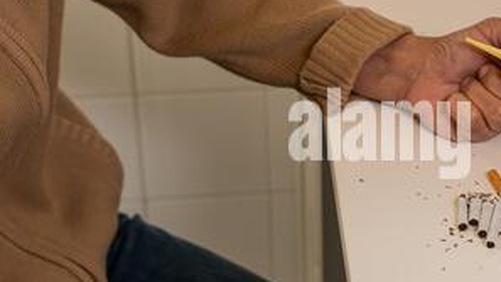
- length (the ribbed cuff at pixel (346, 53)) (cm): 9.0
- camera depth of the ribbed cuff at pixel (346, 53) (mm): 1588
